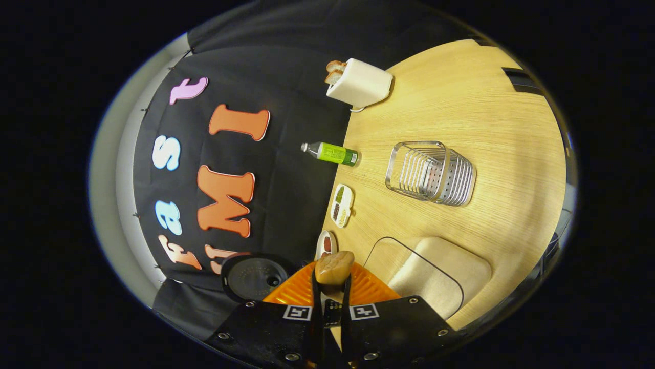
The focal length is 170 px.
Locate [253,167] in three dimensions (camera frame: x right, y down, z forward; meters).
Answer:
(-0.359, -0.111, 0.714)

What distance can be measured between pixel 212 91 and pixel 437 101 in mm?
963

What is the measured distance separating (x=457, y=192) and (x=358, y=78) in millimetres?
411

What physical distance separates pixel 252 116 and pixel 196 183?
0.475 m

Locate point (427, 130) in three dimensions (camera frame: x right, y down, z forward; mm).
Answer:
(213, -142, 288)

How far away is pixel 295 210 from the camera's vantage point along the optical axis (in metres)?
0.818

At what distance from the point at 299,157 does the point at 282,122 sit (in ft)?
0.700

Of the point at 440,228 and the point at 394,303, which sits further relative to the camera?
the point at 440,228

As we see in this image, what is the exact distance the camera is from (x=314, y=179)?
31.91 inches

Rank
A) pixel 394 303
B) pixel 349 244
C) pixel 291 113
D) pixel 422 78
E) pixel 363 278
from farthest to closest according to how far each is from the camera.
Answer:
pixel 291 113 → pixel 349 244 → pixel 422 78 → pixel 363 278 → pixel 394 303

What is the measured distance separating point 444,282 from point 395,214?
230 mm

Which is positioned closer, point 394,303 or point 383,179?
point 394,303

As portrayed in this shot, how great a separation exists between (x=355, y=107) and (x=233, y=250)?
1.095 metres

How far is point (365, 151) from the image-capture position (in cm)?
56.6

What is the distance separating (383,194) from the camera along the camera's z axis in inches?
17.11

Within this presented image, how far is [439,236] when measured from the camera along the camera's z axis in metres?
0.226

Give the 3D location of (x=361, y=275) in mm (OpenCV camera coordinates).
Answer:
(24, 73, 104)

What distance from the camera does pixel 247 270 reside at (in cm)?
38.3

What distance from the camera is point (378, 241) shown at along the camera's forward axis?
0.412 meters

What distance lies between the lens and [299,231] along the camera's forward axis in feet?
2.796

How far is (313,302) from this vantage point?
71 mm

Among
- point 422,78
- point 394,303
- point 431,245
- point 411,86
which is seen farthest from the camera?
point 411,86

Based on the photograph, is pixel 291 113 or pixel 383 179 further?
pixel 291 113
